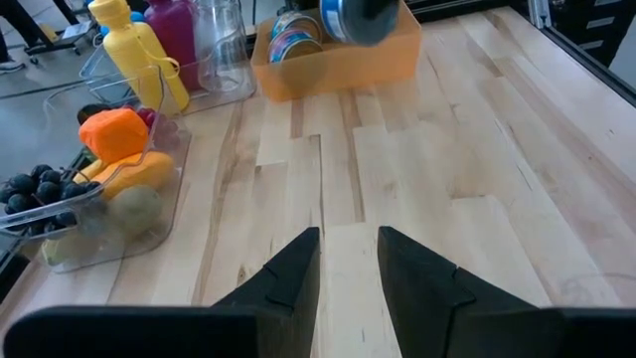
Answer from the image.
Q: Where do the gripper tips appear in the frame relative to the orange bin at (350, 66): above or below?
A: In the frame, the gripper tips are below the orange bin at (350, 66).
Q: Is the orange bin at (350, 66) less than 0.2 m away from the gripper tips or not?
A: no
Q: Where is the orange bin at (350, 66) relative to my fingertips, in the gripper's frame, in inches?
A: It's 1.2 in to the right, 2.1 in up and 16.0 in forward in the gripper's frame.
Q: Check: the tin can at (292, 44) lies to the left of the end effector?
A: yes
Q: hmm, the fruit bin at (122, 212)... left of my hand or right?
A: It's left for the fruit bin at (122, 212).
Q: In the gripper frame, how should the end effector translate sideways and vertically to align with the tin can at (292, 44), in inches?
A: Aligning the claw with the tin can at (292, 44) in gripper coordinates takes 2.1 in to the left and 3.3 in up.
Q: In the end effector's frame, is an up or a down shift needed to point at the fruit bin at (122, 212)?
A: In the gripper's frame, the vertical direction toward the fruit bin at (122, 212) is down.
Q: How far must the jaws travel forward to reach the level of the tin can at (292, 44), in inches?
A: Estimated 16.1 in.
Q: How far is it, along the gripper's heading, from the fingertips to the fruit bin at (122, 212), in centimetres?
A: 20.5 cm along the approach axis.
